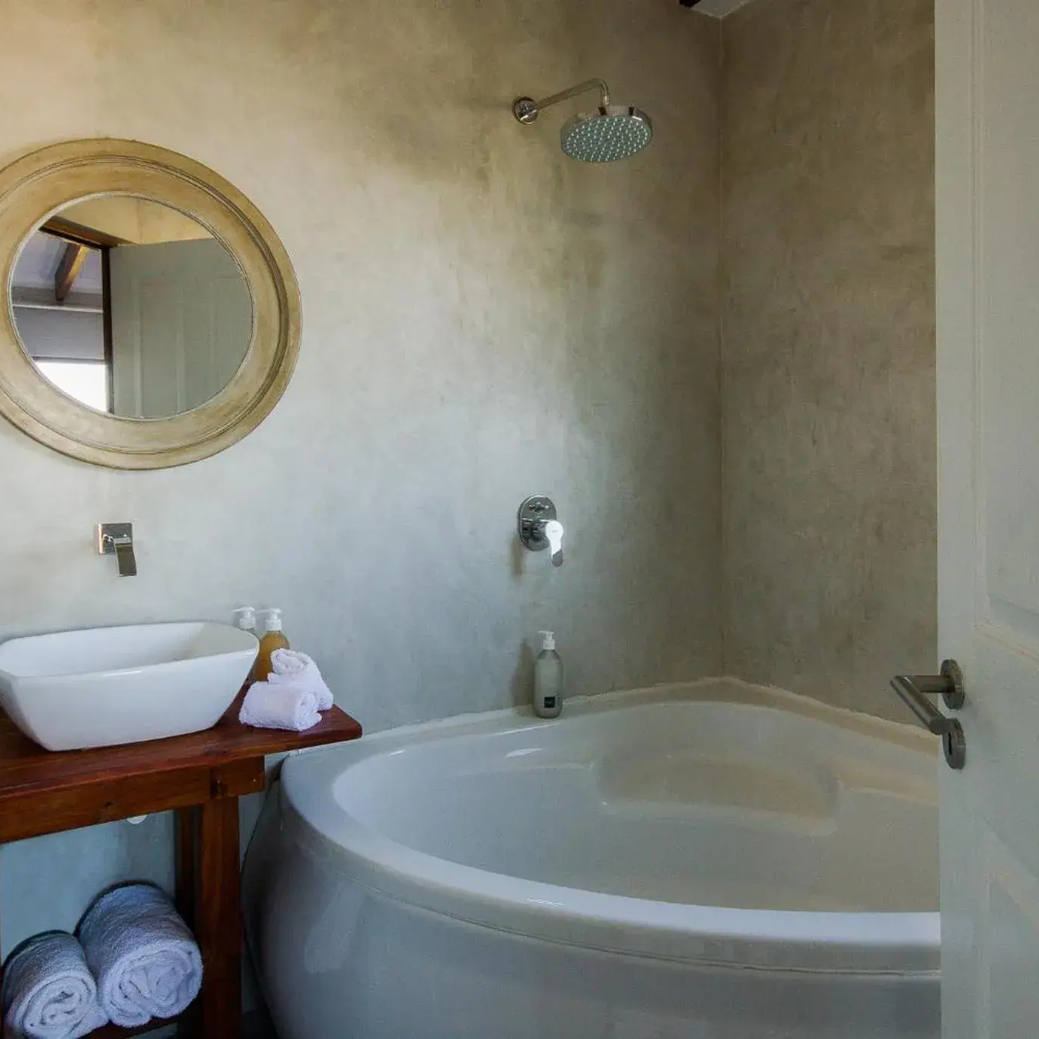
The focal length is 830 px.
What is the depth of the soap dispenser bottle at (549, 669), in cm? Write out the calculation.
Edge pixels: (549, 630), (546, 718)
Actual span ~ 23.7 cm
Span in the image = sqrt((549 - 546)**2 + (718 - 630)**2) = 88 px
Distance from the camera = focal length * actual span / span in the image = 830 * 23.7 / 88 = 223.5 cm
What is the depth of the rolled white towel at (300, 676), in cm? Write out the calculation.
Edge pixels: (269, 658), (332, 694)
Actual span ~ 14.7 cm
Span in the image = sqrt((332 - 269)**2 + (694 - 658)**2) = 73 px
Distance from the camera = focal length * actual span / span in the image = 830 * 14.7 / 73 = 167.1 cm
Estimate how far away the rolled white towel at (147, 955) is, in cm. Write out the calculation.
Edge pixels: (120, 884), (163, 1019)
Actual span ~ 26.3 cm
Span in the image = sqrt((163 - 120)**2 + (1019 - 884)**2) = 142 px
Distance from the camera = focal length * actual span / span in the image = 830 * 26.3 / 142 = 153.7 cm
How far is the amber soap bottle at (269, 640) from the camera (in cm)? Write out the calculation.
Edge pixels: (275, 608), (266, 680)
Actual span ~ 16.1 cm
Span in the image = sqrt((275 - 266)**2 + (680 - 608)**2) = 73 px
Distance from the camera = focal length * actual span / span in the image = 830 * 16.1 / 73 = 183.1 cm
